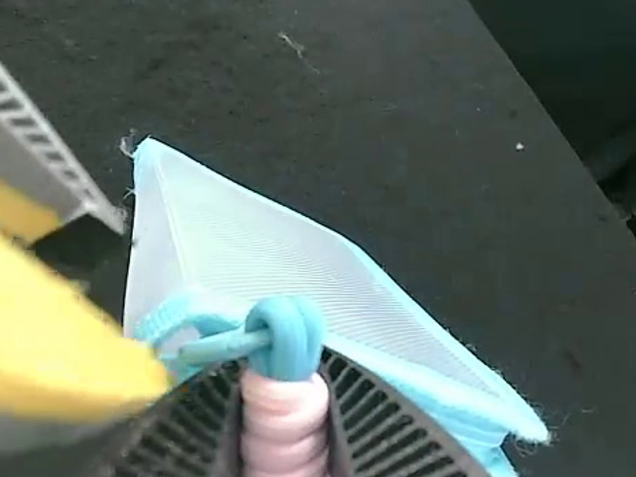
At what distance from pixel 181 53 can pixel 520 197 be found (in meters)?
0.24

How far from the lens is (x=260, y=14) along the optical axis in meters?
0.43

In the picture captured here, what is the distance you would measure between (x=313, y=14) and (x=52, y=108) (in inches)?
7.70

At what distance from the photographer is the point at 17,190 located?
0.12m

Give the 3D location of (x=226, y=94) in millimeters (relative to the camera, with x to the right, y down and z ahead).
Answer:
(-56, -88, 387)

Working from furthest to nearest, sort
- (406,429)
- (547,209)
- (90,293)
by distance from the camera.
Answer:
(547,209)
(90,293)
(406,429)

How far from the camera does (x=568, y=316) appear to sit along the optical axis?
1.273 ft

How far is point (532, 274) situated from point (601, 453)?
0.11m

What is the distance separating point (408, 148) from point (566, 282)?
136 millimetres

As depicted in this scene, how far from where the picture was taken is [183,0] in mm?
413

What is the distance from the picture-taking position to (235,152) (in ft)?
1.21

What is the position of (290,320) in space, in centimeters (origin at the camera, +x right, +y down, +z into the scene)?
(-0.5, 1.4, 10.5)

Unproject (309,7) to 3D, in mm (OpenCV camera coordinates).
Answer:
(-6, -164, 449)

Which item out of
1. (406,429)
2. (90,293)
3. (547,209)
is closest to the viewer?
(406,429)

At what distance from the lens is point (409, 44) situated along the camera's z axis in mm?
465

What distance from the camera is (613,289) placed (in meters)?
0.41

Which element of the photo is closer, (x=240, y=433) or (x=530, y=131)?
(x=240, y=433)

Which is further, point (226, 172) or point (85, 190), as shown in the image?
point (226, 172)

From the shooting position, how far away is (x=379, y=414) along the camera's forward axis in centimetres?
10.1

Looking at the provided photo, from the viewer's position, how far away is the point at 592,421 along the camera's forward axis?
356mm

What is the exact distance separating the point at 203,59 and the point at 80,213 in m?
0.29

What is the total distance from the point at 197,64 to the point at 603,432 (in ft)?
1.08

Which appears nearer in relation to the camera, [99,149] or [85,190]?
[85,190]
